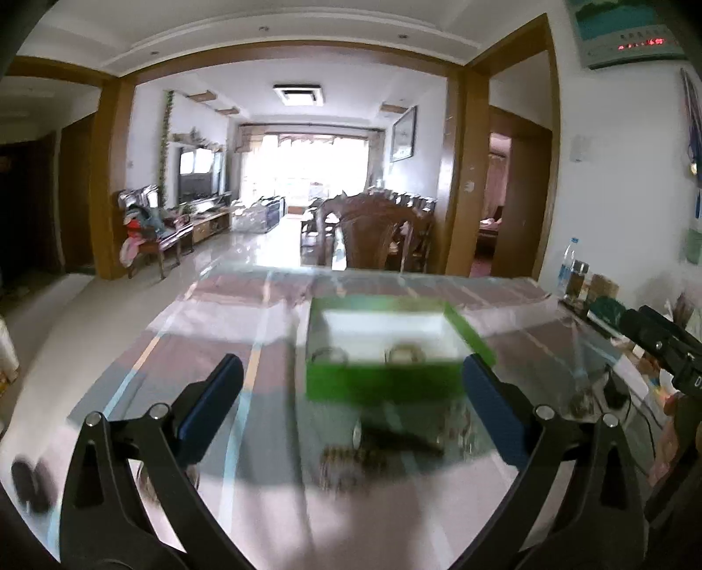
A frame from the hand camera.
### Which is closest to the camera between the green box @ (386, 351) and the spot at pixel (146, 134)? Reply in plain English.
Of the green box @ (386, 351) and the spot at pixel (146, 134), the camera is closer to the green box @ (386, 351).

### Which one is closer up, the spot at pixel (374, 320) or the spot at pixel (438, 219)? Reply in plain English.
Of the spot at pixel (374, 320) and the spot at pixel (438, 219), the camera is closer to the spot at pixel (374, 320).

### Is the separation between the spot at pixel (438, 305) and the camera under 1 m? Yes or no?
yes

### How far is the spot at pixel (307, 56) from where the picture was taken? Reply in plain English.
Along the camera's viewing axis, the spot at pixel (307, 56) is 1.87 m out.

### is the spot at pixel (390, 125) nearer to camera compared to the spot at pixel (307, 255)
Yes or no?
no

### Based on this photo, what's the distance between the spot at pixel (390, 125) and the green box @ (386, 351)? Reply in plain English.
The Euclidean distance from the spot at pixel (390, 125) to the green box @ (386, 351) measures 5.64 m.

